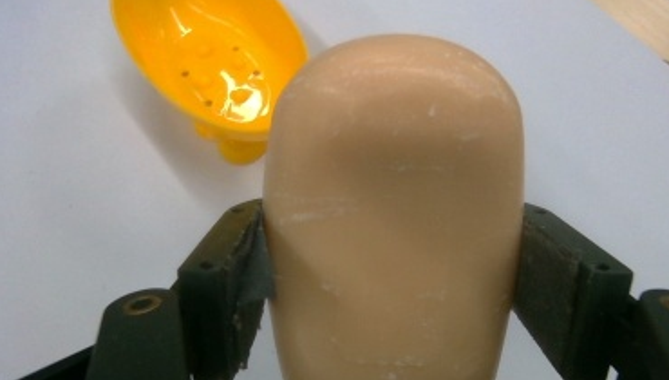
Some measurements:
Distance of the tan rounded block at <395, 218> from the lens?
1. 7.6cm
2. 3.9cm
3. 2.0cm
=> 1.
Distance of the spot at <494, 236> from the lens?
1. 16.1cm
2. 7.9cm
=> 2.
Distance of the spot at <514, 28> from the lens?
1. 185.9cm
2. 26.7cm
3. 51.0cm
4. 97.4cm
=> 2.
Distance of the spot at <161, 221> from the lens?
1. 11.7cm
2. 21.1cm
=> 2.
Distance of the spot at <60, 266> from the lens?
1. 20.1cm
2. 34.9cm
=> 1.
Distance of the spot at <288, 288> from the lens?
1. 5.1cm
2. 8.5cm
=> 2.
